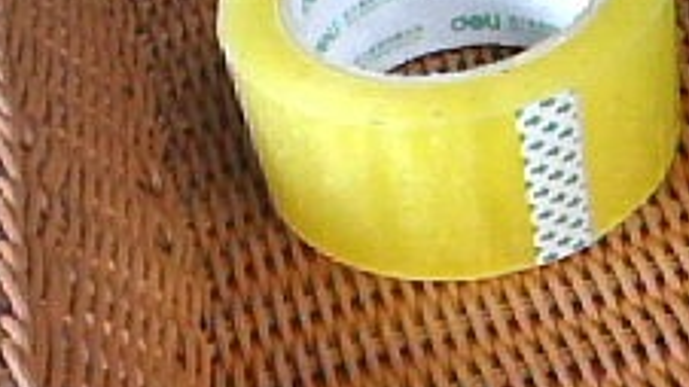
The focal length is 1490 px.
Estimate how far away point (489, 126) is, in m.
0.327
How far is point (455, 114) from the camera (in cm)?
32.6
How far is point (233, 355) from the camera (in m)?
0.361
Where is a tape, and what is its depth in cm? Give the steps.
Pixel: (495, 169)
Edge pixels: (232, 76), (676, 58)
Span in pixels = √((676 - 232)² + (76 - 58)²) = 444 px
True span ≈ 10.5 cm
Depth = focal length × true span / span in pixels = 1490 × 10.5 / 444 = 35.2 cm
